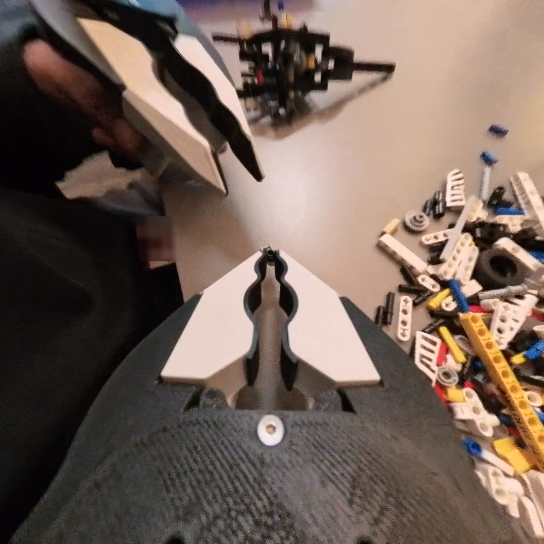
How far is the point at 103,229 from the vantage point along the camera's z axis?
215mm

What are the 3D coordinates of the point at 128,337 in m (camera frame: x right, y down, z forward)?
(-0.108, 0.049, 0.171)

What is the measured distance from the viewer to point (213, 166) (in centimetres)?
12.6

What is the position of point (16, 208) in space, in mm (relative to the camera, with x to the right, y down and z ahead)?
(-200, -50, 179)

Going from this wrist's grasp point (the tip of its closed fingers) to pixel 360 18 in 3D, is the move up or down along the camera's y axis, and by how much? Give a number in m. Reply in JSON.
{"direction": "up", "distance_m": 0.336}

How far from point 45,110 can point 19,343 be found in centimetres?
18.3

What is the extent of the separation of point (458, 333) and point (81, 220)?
0.318 metres

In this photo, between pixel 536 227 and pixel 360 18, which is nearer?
pixel 536 227

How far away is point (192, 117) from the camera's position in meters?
0.165

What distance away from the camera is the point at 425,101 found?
0.246 meters

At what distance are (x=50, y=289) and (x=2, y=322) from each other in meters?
0.031

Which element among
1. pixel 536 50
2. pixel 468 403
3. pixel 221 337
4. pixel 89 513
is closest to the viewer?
pixel 89 513

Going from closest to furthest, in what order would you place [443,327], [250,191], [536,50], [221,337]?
[221,337]
[443,327]
[250,191]
[536,50]

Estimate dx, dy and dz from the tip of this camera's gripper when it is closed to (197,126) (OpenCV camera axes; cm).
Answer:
(-5.4, -9.2, 1.3)

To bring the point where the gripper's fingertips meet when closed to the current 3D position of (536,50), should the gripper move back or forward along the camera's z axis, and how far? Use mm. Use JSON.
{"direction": "forward", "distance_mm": 120}

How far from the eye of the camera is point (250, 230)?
0.636 feet

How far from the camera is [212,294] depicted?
9.5cm

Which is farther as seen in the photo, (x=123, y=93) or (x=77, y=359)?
(x=77, y=359)

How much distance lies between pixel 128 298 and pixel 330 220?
178 millimetres

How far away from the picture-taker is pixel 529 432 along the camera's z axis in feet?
0.397

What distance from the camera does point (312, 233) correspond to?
0.191 m

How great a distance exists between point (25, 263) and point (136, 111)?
131 mm

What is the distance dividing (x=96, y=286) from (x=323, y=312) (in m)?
0.186

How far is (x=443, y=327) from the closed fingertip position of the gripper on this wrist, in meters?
0.126

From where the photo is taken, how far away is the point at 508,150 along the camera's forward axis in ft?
0.707

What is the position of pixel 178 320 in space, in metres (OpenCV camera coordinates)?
(-0.034, 0.018, 0.082)

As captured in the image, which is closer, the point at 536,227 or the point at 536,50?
the point at 536,227
